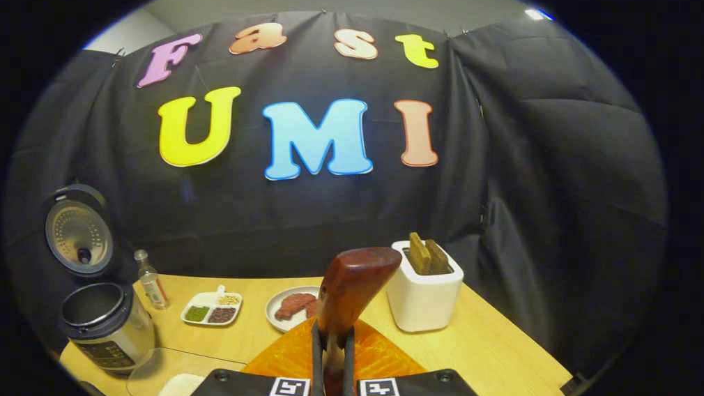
distance from camera to the spot at pixel x=340, y=117?
[A] 1300 mm
[B] 725 mm
-> [B]
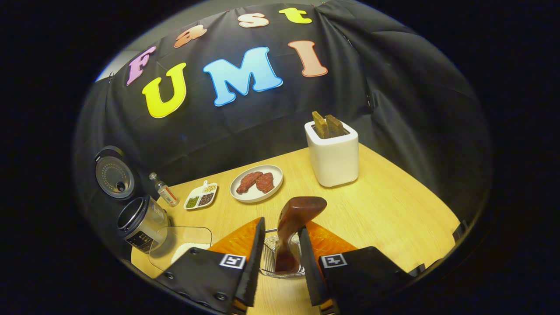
distance from camera to the wooden spoon at x=293, y=221?
[A] 108 mm
[B] 36 mm
[C] 62 mm
[D] 21 mm
-> [A]
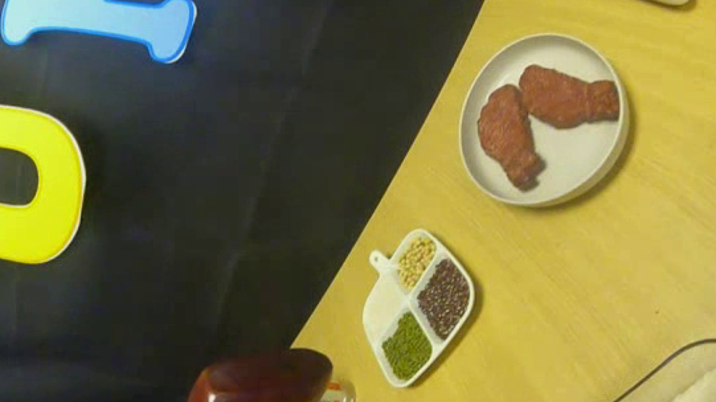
distance from camera to the spot at pixel x=368, y=257?
[A] 330 mm
[B] 642 mm
[C] 170 mm
[D] 1246 mm
-> [B]
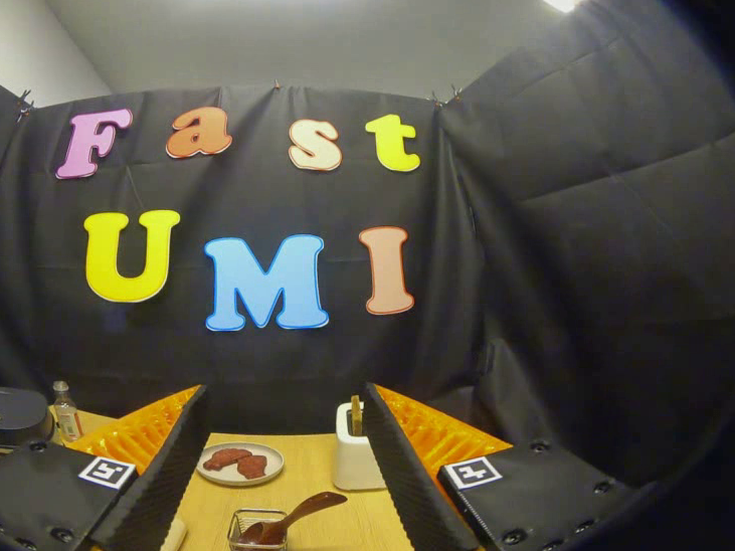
distance from camera to the spot at pixel x=300, y=47?
[A] 939 mm
[B] 1882 mm
-> [B]
